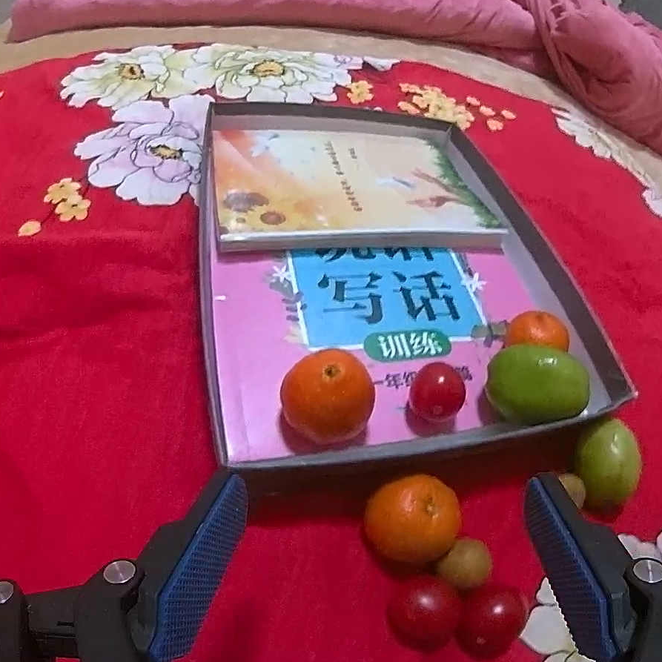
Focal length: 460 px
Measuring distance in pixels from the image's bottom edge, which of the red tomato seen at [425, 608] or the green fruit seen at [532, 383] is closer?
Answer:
the red tomato
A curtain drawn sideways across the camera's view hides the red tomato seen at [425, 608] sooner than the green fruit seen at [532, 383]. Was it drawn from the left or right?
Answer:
left
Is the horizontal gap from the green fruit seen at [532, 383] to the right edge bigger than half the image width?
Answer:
no
